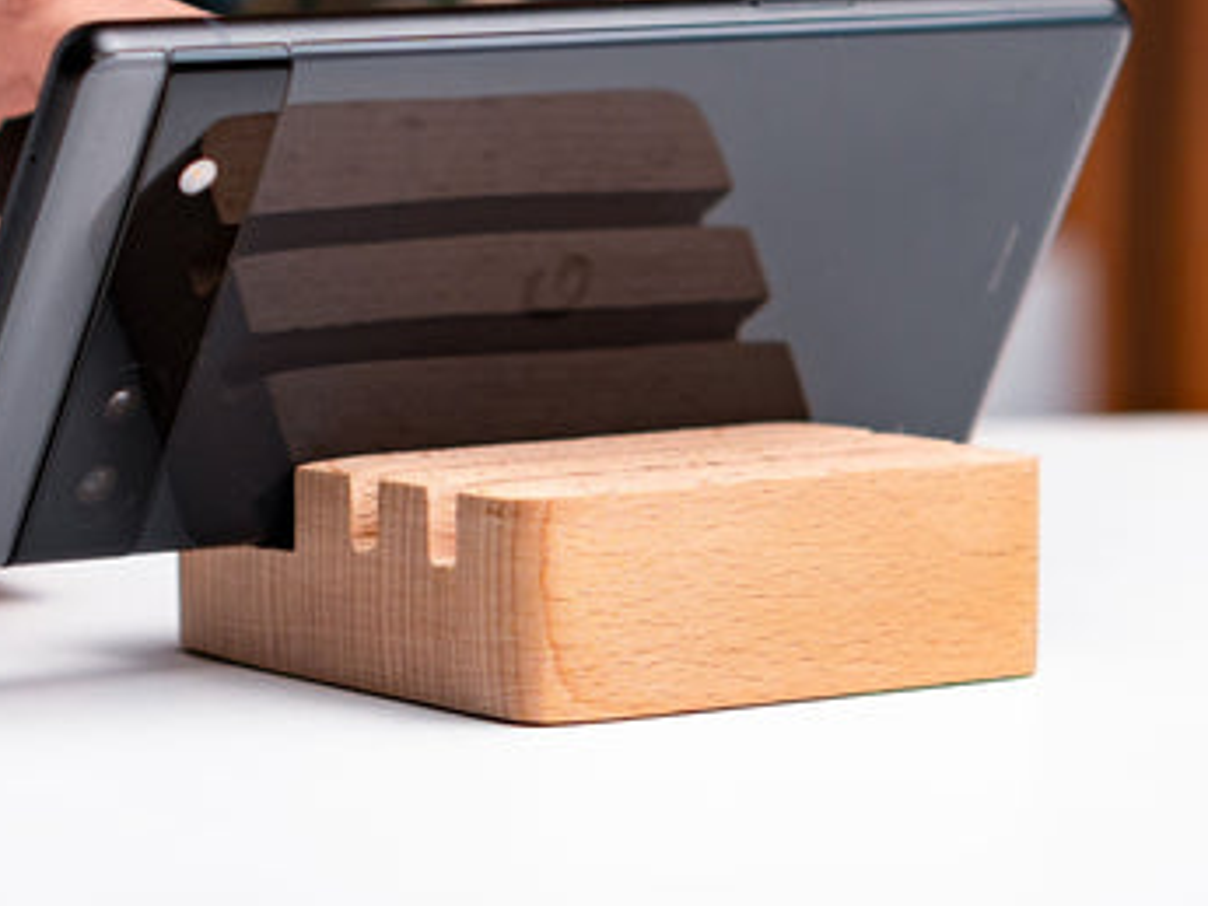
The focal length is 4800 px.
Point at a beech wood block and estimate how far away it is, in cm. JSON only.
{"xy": [639, 575], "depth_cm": 52.1}
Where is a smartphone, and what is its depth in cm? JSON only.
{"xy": [498, 239], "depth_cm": 55.1}
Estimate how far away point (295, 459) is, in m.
0.548
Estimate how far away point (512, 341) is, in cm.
55.9
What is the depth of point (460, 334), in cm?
55.5
